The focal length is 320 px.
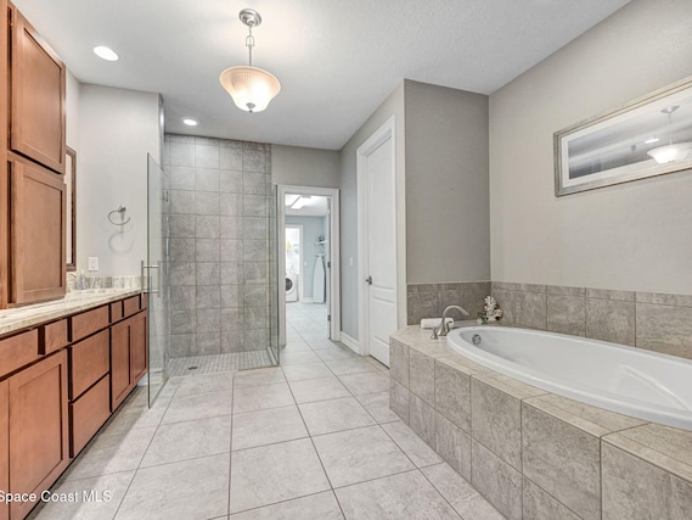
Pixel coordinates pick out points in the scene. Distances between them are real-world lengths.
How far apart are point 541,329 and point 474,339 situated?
574 mm

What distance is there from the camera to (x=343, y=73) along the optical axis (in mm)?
2652

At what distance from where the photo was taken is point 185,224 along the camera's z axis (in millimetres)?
3690

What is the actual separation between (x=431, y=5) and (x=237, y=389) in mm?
3167

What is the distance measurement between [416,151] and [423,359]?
1.74 metres

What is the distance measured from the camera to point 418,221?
2772mm

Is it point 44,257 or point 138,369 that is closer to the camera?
point 44,257

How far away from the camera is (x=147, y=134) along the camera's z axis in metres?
2.79

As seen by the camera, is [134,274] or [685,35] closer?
[685,35]

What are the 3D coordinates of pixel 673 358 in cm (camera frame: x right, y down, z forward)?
(166, 50, 168)

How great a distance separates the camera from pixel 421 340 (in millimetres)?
2274

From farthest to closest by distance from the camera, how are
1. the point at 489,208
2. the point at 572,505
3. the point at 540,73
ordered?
the point at 489,208
the point at 540,73
the point at 572,505

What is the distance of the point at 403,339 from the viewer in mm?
2320

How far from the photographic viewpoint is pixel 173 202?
12.0 feet

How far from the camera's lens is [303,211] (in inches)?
309

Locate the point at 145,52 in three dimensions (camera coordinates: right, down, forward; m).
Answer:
(-1.48, -1.52, 2.30)

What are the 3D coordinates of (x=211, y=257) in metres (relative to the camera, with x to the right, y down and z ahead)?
(-1.64, -0.03, 3.79)

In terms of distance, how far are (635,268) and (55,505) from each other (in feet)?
10.8

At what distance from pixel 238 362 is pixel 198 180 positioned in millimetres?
2171

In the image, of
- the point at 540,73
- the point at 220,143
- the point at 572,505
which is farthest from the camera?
the point at 220,143

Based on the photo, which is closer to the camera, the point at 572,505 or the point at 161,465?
the point at 572,505

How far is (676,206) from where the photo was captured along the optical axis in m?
1.80

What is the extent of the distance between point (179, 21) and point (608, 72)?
9.10 ft
